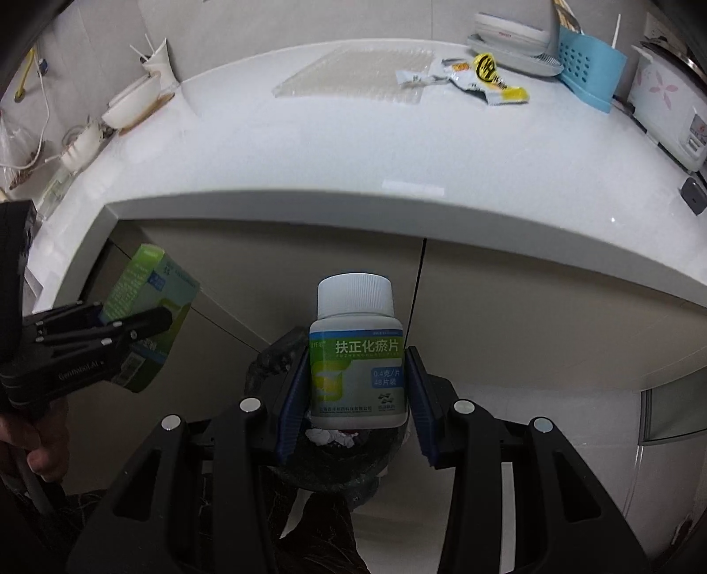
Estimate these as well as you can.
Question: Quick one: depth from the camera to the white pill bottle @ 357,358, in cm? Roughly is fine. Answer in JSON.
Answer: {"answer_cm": 10}

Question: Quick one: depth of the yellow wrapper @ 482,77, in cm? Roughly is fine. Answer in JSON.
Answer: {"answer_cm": 24}

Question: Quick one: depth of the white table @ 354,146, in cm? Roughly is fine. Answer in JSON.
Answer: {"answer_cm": 19}

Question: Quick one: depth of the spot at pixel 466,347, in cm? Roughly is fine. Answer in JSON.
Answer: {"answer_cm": 45}

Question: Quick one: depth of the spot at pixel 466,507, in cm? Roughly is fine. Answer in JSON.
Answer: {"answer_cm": 4}

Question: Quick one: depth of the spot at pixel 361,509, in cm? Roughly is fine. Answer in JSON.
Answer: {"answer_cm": 70}

